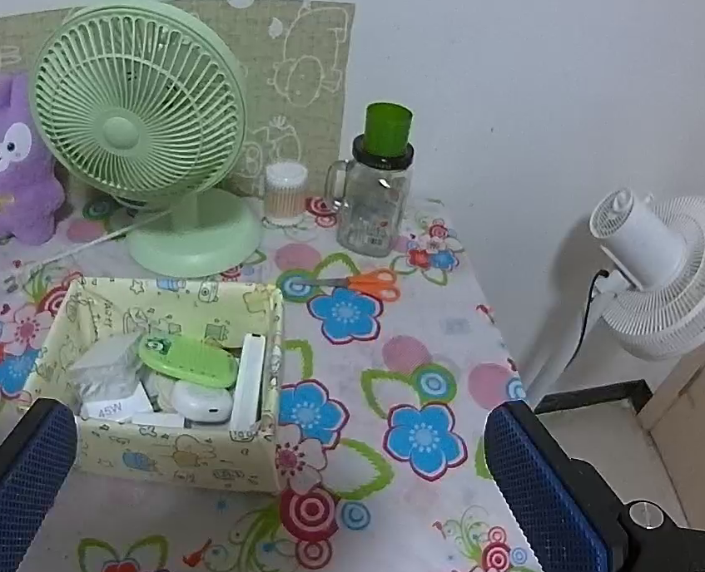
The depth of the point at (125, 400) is 409 mm.
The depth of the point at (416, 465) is 447 mm.
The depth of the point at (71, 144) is 421 mm.
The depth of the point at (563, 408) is 1424 mm.
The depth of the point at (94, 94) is 376 mm.
